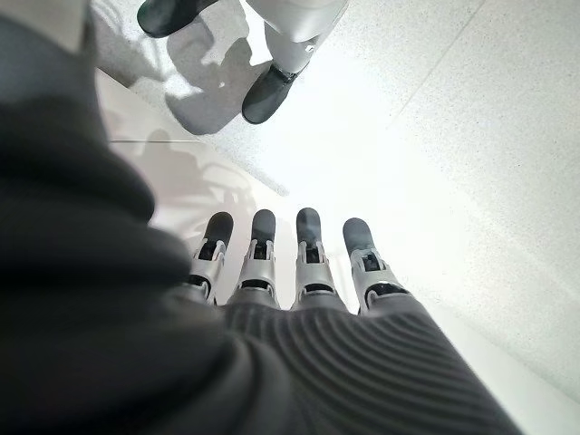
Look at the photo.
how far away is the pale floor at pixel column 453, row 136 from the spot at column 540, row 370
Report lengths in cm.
65.6

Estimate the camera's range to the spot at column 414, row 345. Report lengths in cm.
6.0

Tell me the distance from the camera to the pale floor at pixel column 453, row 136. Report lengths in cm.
54.6

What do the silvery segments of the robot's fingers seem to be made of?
They seem to be made of metal or a metal-coloured hard plastic.

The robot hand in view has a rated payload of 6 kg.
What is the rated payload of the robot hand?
The robot hand's rated payload is 6 kg.

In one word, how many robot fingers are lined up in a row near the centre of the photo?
Four

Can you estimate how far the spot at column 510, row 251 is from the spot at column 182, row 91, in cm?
78.6

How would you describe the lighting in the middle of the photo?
Very bright and overexposed

